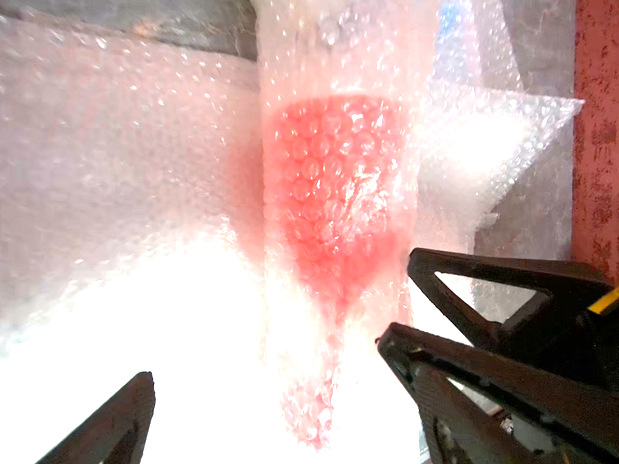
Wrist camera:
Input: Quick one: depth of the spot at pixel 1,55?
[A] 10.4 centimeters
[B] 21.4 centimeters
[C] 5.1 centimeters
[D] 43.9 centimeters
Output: [A] 10.4 centimeters
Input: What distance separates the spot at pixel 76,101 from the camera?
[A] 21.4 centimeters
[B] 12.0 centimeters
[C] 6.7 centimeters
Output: [B] 12.0 centimeters
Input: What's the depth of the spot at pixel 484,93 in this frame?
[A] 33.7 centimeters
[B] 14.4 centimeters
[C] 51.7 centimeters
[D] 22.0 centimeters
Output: [D] 22.0 centimeters
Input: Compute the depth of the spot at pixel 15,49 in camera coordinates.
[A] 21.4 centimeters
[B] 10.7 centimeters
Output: [B] 10.7 centimeters
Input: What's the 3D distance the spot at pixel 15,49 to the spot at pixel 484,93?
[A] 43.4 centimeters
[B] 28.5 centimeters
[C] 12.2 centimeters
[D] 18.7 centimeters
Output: [B] 28.5 centimeters
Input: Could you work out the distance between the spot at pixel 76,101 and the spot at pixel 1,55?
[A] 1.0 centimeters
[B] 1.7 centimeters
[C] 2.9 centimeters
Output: [C] 2.9 centimeters
